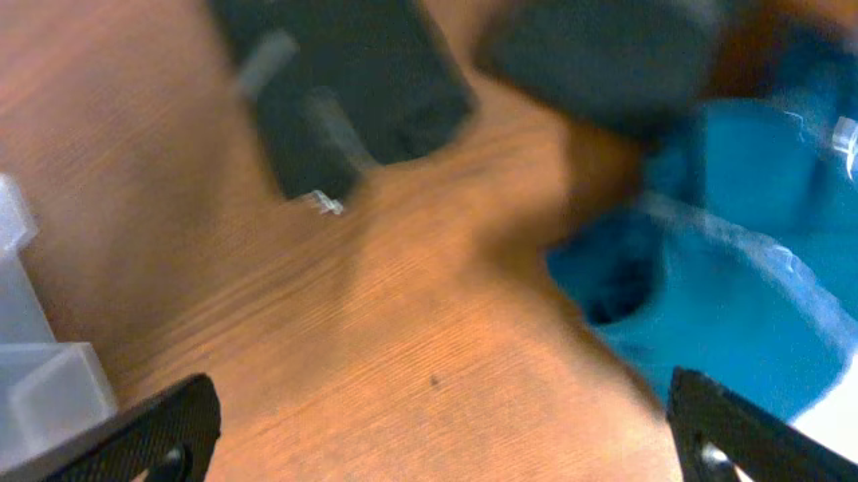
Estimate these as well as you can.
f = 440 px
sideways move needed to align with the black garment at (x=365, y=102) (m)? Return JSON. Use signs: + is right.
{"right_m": -0.035}
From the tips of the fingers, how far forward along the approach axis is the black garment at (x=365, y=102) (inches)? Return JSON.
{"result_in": 7.3}
